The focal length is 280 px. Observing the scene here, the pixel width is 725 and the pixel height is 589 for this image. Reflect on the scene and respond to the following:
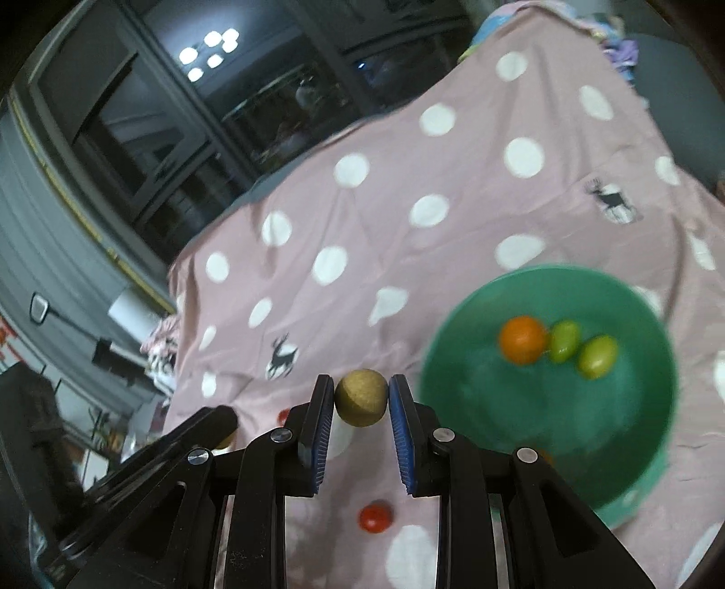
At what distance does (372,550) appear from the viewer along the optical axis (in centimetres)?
18.4

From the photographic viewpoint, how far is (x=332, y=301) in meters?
0.46

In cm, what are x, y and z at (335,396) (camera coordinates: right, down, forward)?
(-1.2, 3.7, 11.8)

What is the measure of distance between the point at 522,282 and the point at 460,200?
0.843ft

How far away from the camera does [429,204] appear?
443mm

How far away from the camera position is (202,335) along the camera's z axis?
0.66m

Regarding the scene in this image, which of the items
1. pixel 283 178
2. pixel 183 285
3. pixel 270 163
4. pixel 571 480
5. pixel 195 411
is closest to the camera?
pixel 571 480

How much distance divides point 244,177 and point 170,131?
0.44 metres

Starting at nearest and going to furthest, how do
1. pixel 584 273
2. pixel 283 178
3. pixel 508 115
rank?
pixel 584 273 → pixel 508 115 → pixel 283 178

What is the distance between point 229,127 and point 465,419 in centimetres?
127.4

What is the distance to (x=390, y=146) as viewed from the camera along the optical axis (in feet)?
1.54

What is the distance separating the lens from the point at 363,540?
19.6cm

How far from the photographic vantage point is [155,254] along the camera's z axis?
1.14m

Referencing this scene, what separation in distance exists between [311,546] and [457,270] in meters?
0.38

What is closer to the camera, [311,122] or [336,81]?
[336,81]

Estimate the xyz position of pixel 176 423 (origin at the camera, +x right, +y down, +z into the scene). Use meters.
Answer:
(-0.393, 0.239, 0.463)

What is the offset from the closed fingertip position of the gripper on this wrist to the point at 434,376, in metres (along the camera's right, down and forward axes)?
(0.057, 0.016, 0.086)

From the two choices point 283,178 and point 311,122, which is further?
point 311,122

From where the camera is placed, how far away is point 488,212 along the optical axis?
389 millimetres

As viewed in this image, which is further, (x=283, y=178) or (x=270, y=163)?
(x=270, y=163)

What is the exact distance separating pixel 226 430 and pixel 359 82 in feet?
3.85

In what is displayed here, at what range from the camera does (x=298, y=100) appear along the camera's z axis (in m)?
0.91

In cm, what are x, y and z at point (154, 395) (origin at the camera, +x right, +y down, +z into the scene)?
(-148.9, 60.7, 153.3)

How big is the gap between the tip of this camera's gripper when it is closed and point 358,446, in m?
0.18

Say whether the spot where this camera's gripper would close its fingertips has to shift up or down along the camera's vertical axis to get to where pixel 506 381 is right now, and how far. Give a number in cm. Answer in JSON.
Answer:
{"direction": "down", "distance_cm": 3.0}

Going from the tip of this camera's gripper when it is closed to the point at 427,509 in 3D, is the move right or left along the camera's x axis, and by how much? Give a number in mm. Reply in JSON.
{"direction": "right", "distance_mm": 50}

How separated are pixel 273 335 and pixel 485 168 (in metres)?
0.48
